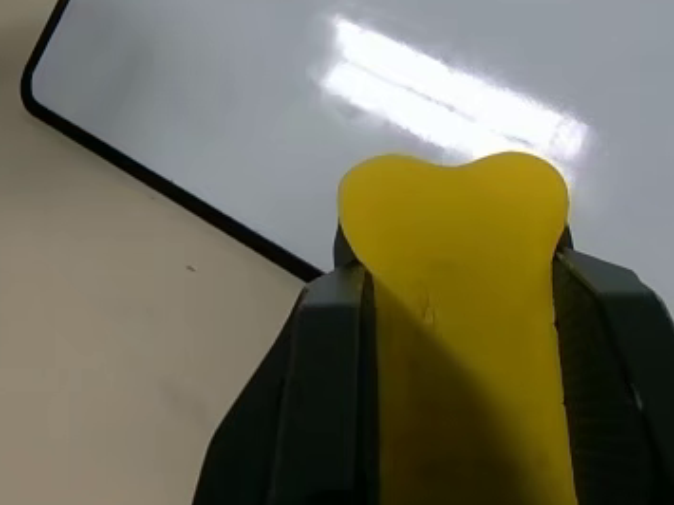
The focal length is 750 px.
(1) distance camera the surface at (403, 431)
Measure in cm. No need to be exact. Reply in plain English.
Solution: In this image, the depth of the surface at (403, 431) is roughly 9 centimeters.
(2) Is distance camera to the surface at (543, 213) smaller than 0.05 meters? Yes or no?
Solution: no
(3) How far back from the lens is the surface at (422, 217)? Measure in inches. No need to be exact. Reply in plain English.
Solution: The distance between the lens and the surface at (422, 217) is 4 inches.
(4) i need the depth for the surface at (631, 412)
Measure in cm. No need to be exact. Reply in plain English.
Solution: In this image, the depth of the surface at (631, 412) is roughly 7 centimeters.
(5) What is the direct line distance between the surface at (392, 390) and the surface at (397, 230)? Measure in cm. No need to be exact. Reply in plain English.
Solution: The 3D distance between the surface at (392, 390) and the surface at (397, 230) comes to 2 centimeters.
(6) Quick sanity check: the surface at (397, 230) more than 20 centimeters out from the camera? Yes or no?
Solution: no
